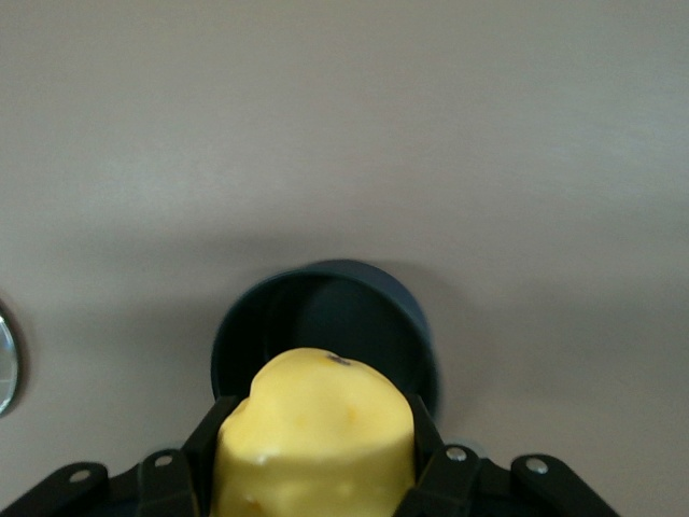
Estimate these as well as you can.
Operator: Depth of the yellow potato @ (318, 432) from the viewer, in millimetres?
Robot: 120
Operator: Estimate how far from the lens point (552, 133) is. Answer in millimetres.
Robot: 319
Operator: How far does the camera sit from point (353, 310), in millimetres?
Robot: 368
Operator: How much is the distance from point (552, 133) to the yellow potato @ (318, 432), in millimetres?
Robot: 299
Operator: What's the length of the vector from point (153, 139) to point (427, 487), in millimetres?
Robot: 391
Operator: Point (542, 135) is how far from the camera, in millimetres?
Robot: 320
